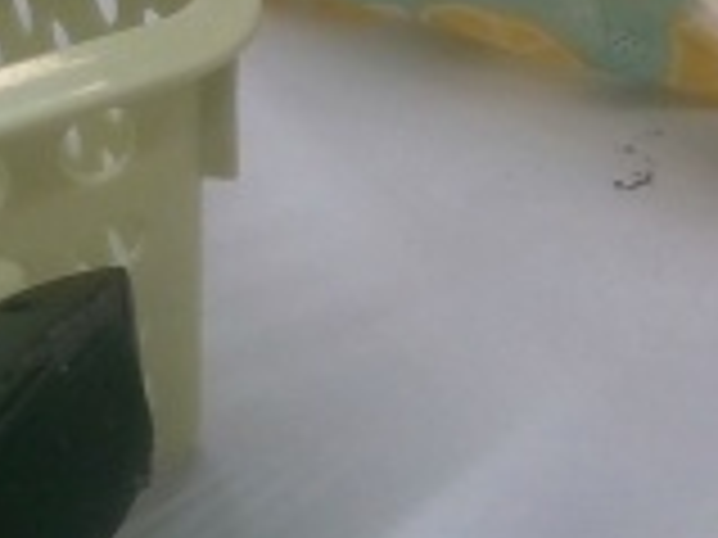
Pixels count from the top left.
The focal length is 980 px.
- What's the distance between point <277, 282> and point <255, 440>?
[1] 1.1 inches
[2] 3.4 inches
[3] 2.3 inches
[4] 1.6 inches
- [4] 1.6 inches
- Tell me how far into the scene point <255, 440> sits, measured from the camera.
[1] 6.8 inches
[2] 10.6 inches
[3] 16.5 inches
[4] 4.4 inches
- [1] 6.8 inches
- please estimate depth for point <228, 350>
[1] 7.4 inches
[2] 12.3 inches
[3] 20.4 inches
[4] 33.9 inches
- [1] 7.4 inches
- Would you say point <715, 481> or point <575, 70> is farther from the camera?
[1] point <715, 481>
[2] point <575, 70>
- [2] point <575, 70>
